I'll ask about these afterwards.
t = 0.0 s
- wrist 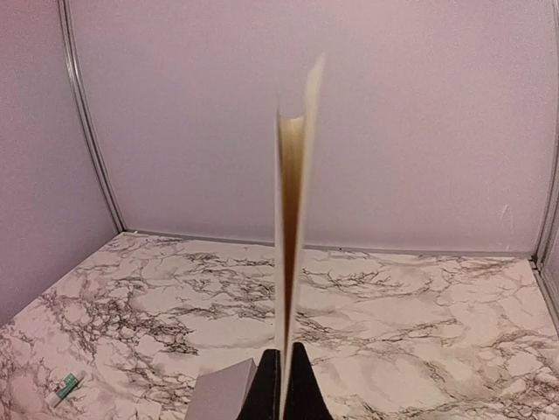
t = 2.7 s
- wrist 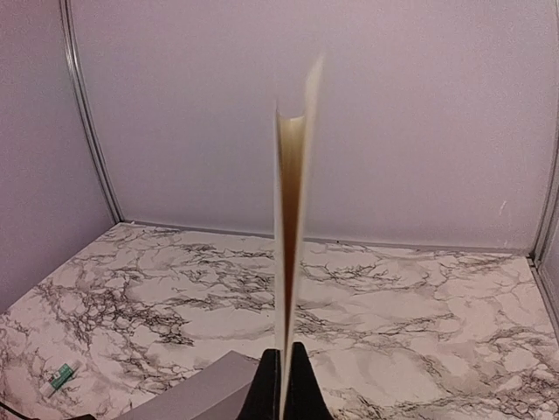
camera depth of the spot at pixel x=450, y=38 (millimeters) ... 398
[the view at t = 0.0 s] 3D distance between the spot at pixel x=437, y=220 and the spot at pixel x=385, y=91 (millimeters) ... 274
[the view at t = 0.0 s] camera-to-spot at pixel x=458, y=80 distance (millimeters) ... 423
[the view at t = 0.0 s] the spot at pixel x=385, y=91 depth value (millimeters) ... 489
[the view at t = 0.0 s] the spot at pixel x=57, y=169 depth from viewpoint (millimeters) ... 739
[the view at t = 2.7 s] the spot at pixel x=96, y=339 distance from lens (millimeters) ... 444
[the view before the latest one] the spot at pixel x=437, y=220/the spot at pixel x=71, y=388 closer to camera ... spot at pixel x=71, y=388
